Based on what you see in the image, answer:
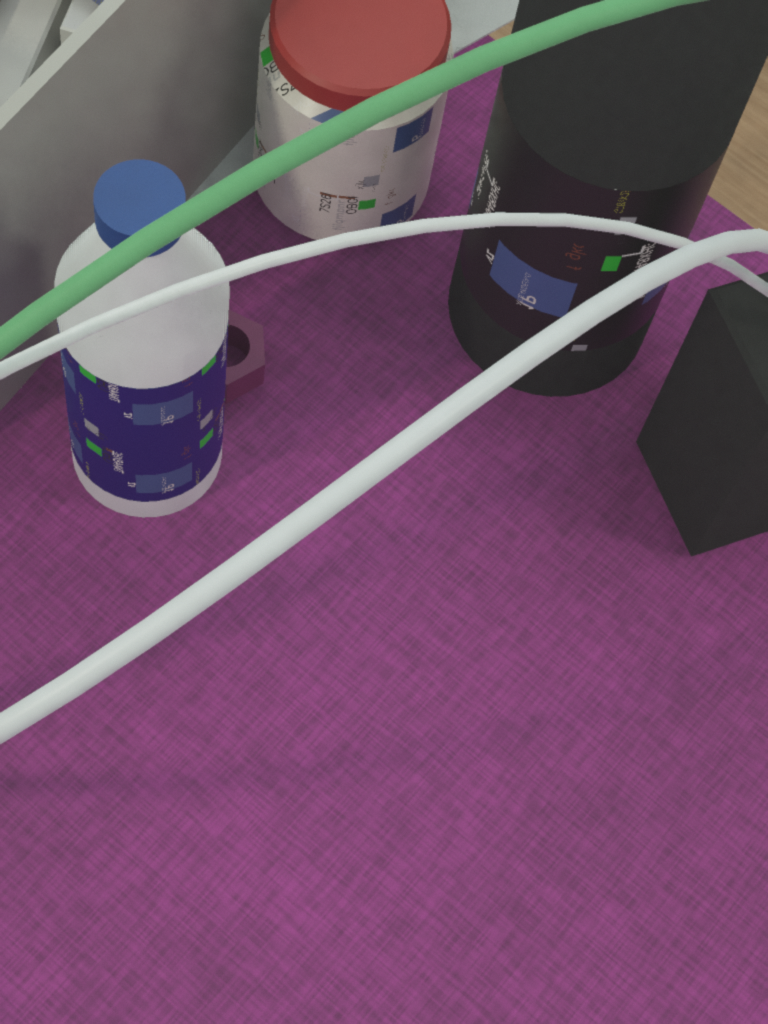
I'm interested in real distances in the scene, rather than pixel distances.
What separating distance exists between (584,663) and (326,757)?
11.2 centimetres

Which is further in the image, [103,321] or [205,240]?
[205,240]

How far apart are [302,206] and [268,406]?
0.087 m

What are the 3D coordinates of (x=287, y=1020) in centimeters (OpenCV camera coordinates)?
(-3.5, 18.6, 70.8)

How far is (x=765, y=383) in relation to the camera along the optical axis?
692mm

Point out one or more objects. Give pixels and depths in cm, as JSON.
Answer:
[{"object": "bottle", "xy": [147, 360], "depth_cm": 67.0}]

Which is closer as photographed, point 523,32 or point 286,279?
point 523,32

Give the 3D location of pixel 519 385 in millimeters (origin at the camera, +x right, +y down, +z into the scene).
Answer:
(58, -54, 824)

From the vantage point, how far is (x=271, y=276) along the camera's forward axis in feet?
2.756

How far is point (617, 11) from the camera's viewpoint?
495 mm

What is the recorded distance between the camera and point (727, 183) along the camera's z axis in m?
1.687

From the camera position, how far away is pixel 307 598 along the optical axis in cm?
77.8

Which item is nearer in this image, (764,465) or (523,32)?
(523,32)

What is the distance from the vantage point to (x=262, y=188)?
2.757ft

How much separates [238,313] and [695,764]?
0.887 ft

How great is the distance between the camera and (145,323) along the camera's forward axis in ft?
2.166

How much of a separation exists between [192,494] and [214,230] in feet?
0.436

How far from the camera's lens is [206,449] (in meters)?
0.758
